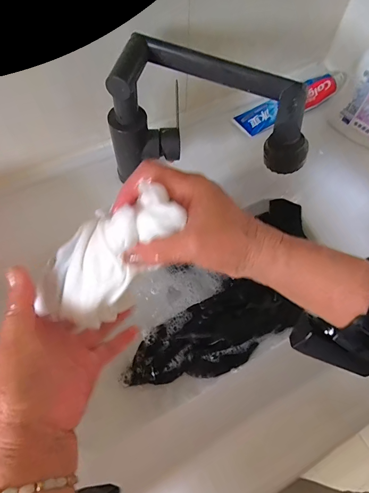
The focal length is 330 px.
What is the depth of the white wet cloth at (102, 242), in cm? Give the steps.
Endpoints: (160, 184), (64, 320)
Physical span: about 13.4 cm
Span in pixels = sqrt((160 - 64)^2 + (320 - 184)^2) = 166 px
Distance = focal length * physical span / span in pixels = 330 * 13.4 / 166 = 26.6 cm
